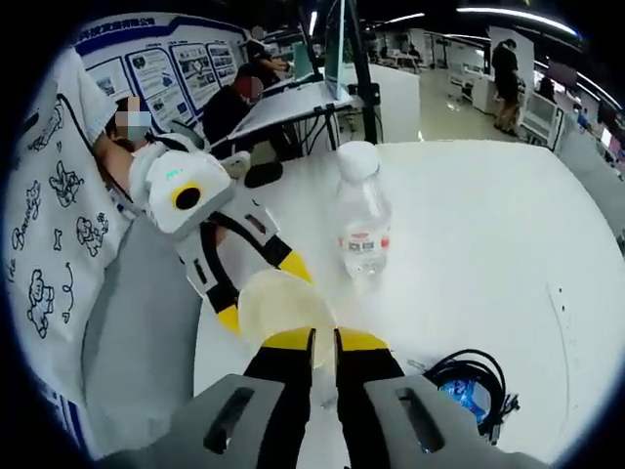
How far into the scene is the bottle at <363, 207>, counting from the camera? Use a full sentence. The bottle at <363, 207> has a depth from the camera of 17.0 cm.
Width across the bottle at <363, 207>, please. Use a full sentence. Side to side, the width of the bottle at <363, 207> is about 4.9 cm.
